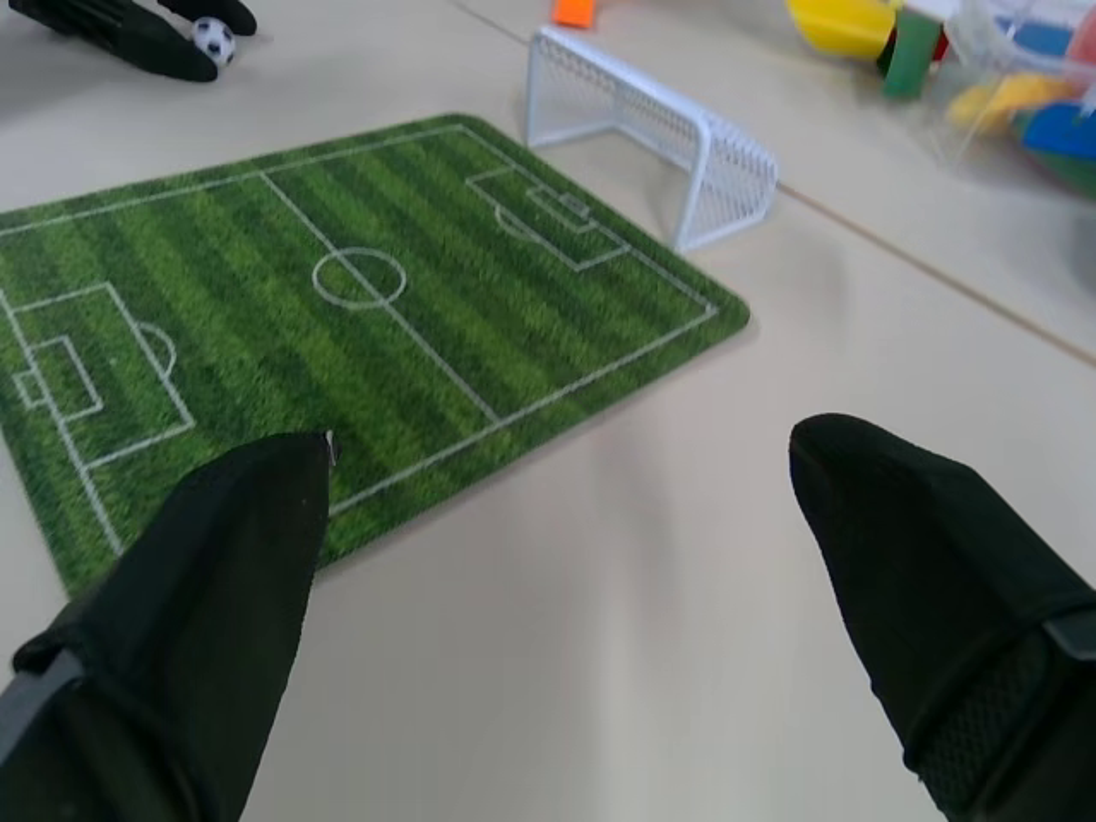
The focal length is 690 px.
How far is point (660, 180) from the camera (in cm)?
34.5
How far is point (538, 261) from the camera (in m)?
0.282
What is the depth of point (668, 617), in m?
0.178
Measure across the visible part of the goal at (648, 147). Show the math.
Real size ≈ 13.5 cm
Edges: (529, 64), (754, 221)
Apparent size = √((754 - 529)² + (221 - 64)²) = 274 px
